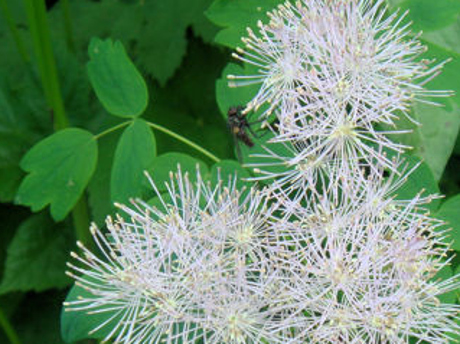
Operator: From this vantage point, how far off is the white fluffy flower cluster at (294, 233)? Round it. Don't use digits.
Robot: Seven inches.
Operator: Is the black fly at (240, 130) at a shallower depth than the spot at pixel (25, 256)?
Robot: Yep.
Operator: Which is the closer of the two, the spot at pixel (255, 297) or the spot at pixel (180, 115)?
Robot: The spot at pixel (255, 297).
